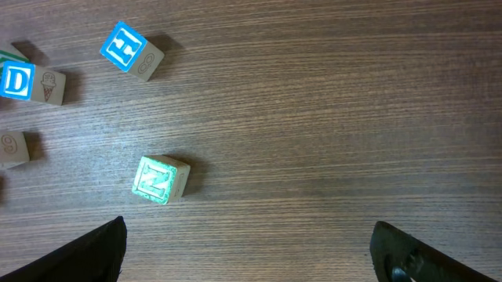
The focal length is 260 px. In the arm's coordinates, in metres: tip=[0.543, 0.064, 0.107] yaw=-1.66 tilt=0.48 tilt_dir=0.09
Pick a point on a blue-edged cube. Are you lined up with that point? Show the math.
Blue-edged cube: pixel (128, 49)
Spot straight below the gripper: (262, 189)
Error right in the picture ≈ -0.100 m
Error up in the picture ≈ 0.108 m
Picture right, in the arm's axes = (cos(yaw), sin(yaw)) = (cos(-1.66), sin(-1.66)) = (-0.089, -0.996)
Picture up, in the arm's axes = (-sin(yaw), cos(yaw)) = (0.996, -0.089)
Move = error right * picture right + error up * picture up = -0.100 * (-0.089, -0.996) + 0.108 * (0.996, -0.089) = (0.116, 0.090) m
New position = tip + move = (0.543, 0.064) + (0.116, 0.090) = (0.659, 0.154) m
Length of the move = sqrt(0.116^2 + 0.090^2) = 0.147 m
Lined up (within 0.02 m)? 0.147 >= 0.02, so no
